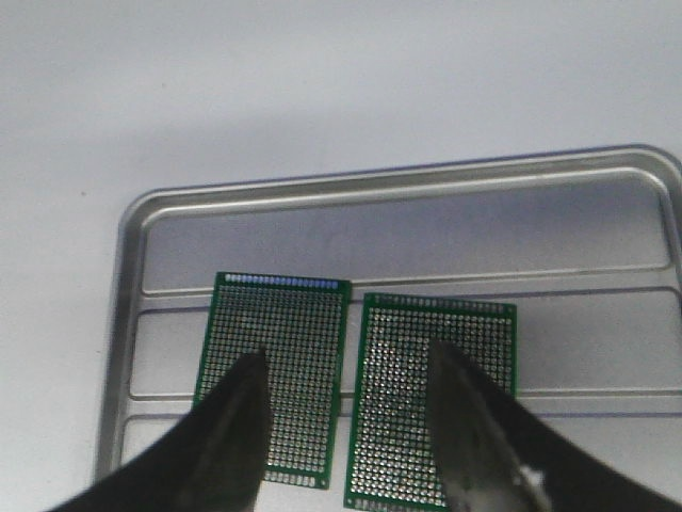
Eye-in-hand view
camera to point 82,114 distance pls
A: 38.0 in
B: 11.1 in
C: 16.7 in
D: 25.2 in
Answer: B
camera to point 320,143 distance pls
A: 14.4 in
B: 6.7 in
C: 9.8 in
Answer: C
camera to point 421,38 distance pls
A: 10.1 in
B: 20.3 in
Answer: A
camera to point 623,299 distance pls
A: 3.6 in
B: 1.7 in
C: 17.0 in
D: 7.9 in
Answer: D
